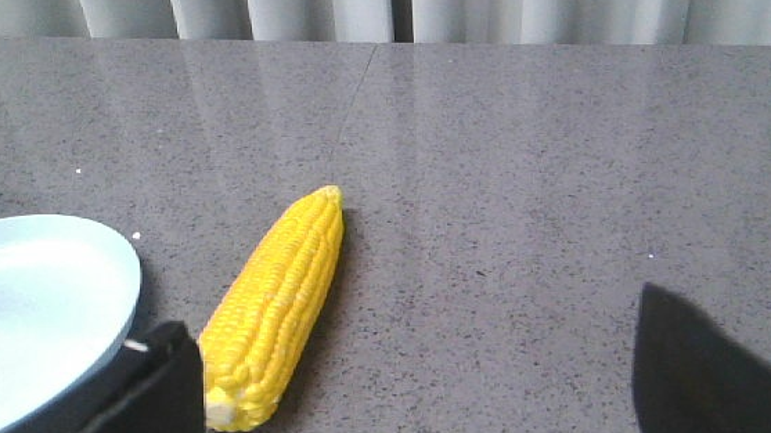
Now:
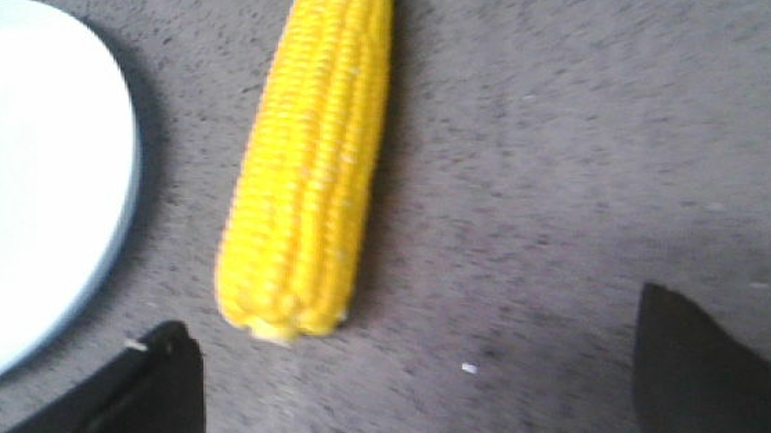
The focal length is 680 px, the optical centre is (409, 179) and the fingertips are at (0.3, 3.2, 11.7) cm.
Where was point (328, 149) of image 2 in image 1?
[288, 286]
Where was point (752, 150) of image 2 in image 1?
[579, 334]
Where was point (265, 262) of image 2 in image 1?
[230, 341]
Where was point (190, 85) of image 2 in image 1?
[182, 282]
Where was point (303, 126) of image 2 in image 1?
[274, 271]
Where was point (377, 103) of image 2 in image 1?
[325, 277]
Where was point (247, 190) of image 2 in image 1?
[226, 305]
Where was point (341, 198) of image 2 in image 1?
[291, 318]
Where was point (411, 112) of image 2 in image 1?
[347, 303]
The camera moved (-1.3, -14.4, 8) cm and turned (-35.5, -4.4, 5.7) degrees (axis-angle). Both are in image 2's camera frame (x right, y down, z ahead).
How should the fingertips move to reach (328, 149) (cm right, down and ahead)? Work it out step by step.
Same point in image 1: (288, 286)
Lens distortion: small
Corrected for the turn = (288, 286) rotated by (35.5, 4.4, -5.7) degrees = (323, -148)
Shift in y = -148 - 149 = -297 px
Pixels from centre = -148 - 179 = -327 px
Depth = (focal length · move down - pixels from centre · move ahead) / shift = (680 · (-14.4) - (-327) · 8) / (-297) = (-9792 - (-2616)) / (-297) = -7176 / (-297) = 24.2 cm
Right of the camera = (x - centre x) · depth / focal length = (328 - 409) · 24.2 / 680 = -2.9 cm
Down from the camera = (y - centre y) · depth / focal length = (149 - 179) · 24.2 / 680 = -1.1 cm
From the fingertips = (right, down, depth) - fingertips = (-2.9, -1.1, 24.2) - (0.3, 3.2, 11.7) = (-3.2, -4.3, 12.5) cm
Between the fingers? no
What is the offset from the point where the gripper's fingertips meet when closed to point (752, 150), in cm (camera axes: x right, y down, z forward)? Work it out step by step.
Same point in image 1: (579, 334)
Lens distortion: small
Corrected for the turn = (579, 334) rotated by (35.5, 4.4, -5.7) degrees = (644, -129)
Shift in y = -129 - 150 = -279 px
Pixels from centre = -129 - 179 = -308 px
Depth = (focal length · move down - pixels from centre · move ahead) / shift = (680 · (-14.4) - (-308) · 8) / (-279) = (-9792 - (-2464)) / (-279) = -7328 / (-279) = 26.3 cm
Right of the camera ≈ 13.1 cm
Down from the camera ≈ -1.1 cm
From the fingertips = (right, down, depth) - fingertips = (13.1, -1.1, 26.3) - (0.3, 3.2, 11.7) = (12.8, -4.3, 14.6) cm
Between the fingers? no
